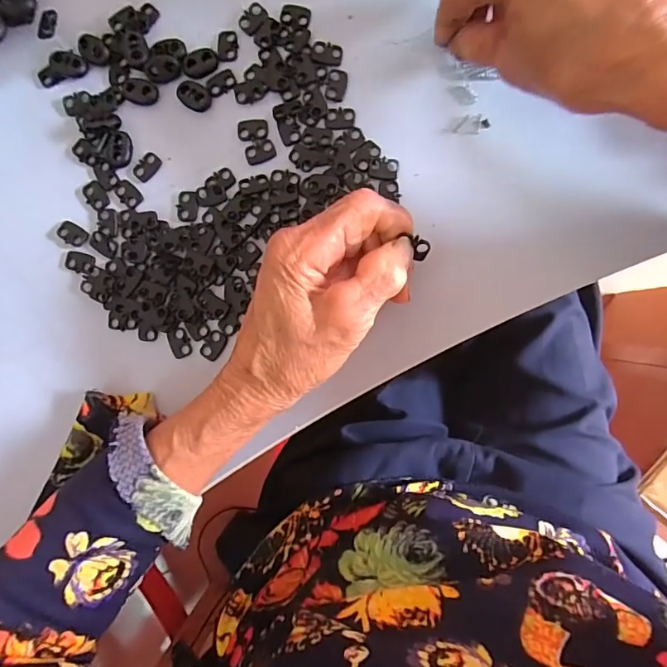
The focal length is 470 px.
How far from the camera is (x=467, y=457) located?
38.6 centimetres

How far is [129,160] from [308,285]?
6.22 inches

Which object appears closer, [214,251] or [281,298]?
[281,298]

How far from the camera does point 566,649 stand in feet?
0.802

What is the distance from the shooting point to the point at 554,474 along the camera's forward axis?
1.237 ft

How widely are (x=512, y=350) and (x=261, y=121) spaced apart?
10.84 inches

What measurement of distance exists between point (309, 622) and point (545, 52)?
11.86 inches

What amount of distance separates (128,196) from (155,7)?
11.8 cm

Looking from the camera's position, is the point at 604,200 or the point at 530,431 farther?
the point at 530,431

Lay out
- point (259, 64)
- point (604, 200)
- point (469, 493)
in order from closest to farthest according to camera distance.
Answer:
point (604, 200) → point (259, 64) → point (469, 493)

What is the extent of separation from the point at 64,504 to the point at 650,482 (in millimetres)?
539

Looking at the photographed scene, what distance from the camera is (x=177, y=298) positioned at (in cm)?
28.4

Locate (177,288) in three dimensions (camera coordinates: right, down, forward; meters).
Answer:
(-0.095, -0.027, 0.284)

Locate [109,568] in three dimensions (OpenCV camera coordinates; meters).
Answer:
(-0.115, 0.121, 0.240)

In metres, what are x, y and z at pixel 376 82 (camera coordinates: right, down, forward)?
(0.026, -0.149, 0.277)

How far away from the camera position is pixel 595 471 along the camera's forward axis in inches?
15.39

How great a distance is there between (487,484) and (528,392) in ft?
0.287

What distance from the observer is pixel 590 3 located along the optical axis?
17.6 centimetres

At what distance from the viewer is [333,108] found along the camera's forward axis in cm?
28.0

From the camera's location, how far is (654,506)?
49.1 cm

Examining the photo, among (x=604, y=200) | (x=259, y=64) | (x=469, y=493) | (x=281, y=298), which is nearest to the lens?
(x=281, y=298)

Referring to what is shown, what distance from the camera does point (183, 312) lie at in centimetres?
28.3
